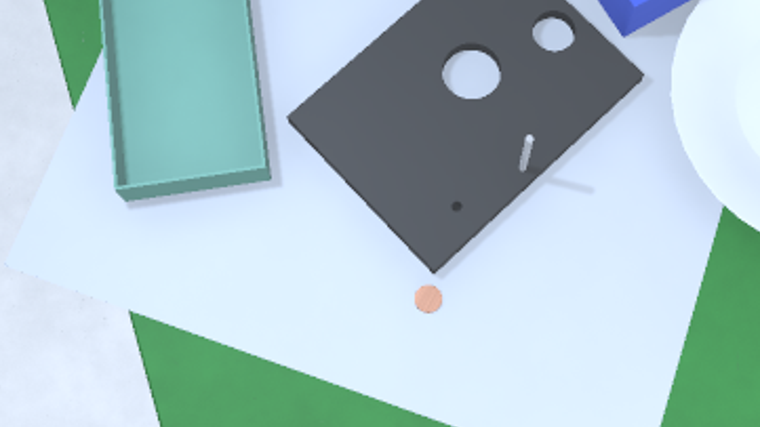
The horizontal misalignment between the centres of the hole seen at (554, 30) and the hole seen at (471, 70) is 2.6 in.
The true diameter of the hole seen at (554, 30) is 1.2 in.
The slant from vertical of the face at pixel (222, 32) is 90 degrees.
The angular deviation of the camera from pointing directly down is 14 degrees.
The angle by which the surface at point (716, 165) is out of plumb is 67 degrees.
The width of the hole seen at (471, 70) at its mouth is 1.7 in.
